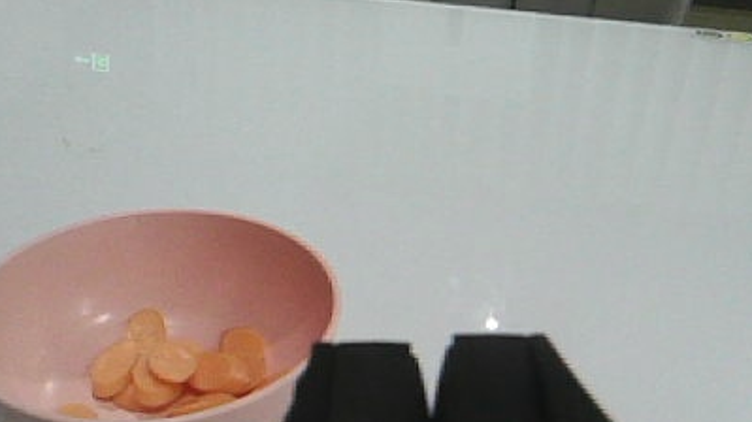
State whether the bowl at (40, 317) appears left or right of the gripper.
left
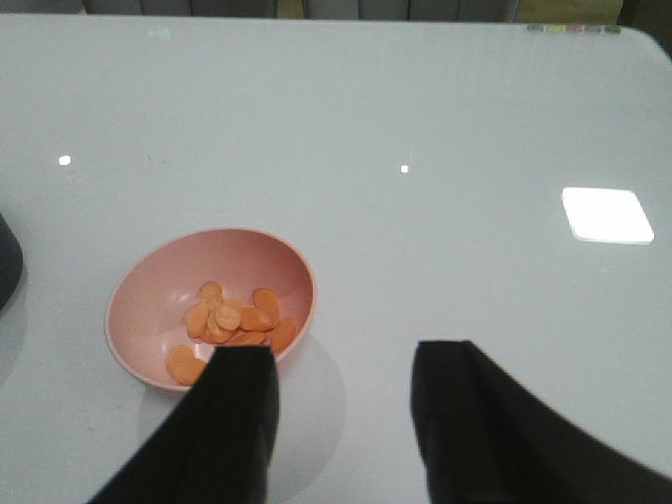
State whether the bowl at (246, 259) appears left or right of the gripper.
left
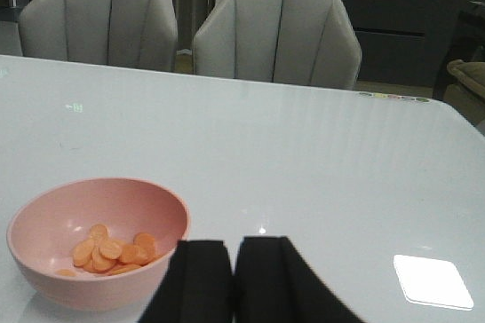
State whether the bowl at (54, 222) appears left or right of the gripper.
left
